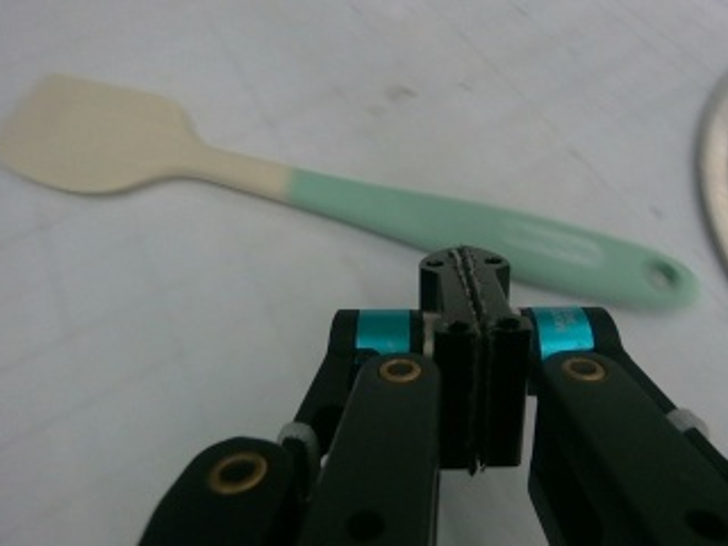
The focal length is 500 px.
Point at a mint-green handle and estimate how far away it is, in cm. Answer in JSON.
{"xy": [572, 260], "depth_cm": 12.3}
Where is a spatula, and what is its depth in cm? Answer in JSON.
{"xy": [96, 137], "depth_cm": 15.6}
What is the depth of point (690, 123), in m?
0.142
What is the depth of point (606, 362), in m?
0.066
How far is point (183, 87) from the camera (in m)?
0.165
